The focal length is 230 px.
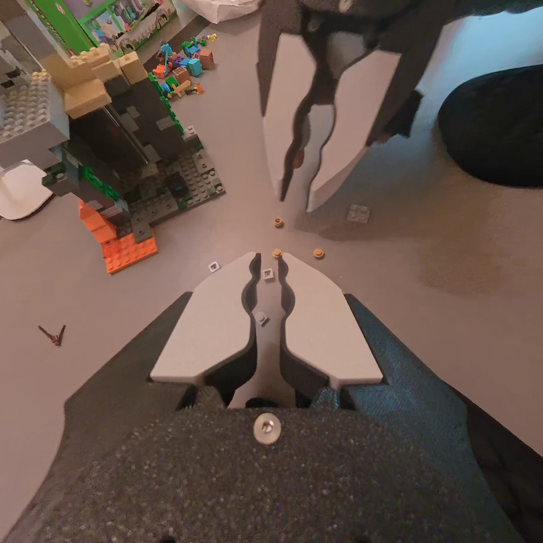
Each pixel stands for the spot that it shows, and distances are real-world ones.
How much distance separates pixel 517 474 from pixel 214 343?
0.150 meters

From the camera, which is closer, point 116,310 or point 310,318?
point 310,318

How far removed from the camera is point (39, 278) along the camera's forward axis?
22.1 cm

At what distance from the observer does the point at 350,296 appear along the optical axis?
0.094 meters

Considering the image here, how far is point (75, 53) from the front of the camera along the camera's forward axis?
37.7 centimetres

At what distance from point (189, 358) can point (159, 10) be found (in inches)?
24.33

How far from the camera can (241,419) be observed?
0.165ft

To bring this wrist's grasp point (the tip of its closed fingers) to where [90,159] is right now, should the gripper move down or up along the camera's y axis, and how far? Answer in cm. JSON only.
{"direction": "up", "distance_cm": 9.2}

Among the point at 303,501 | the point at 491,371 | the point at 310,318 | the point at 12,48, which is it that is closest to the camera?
the point at 303,501

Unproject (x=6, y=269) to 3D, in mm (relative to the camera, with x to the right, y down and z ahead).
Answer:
(-270, -2, 233)

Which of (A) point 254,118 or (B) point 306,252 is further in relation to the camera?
(A) point 254,118

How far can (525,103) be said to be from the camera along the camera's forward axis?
18.9 centimetres

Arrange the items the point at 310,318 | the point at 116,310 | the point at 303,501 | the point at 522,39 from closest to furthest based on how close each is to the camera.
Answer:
the point at 303,501 < the point at 310,318 < the point at 116,310 < the point at 522,39

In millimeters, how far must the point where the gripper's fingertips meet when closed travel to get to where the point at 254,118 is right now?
213

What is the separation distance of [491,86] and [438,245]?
0.163 meters

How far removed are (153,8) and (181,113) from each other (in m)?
0.289

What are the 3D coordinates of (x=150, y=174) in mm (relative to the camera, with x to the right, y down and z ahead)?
(-132, -105, 248)

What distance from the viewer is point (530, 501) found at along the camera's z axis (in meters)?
0.099

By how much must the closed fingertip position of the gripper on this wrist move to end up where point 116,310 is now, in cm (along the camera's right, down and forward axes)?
(-13.1, 4.2, 5.0)

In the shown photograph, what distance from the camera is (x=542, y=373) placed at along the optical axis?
0.431ft

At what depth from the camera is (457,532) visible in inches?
1.46

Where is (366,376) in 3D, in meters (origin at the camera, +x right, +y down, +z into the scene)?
(0.027, 0.029, 0.064)

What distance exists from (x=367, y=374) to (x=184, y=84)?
1.317 feet

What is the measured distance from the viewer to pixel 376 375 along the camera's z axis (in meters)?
0.064

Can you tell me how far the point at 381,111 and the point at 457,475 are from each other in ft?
0.510

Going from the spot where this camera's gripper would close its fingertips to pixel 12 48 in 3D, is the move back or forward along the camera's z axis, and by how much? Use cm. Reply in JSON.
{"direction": "forward", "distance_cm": 79.5}
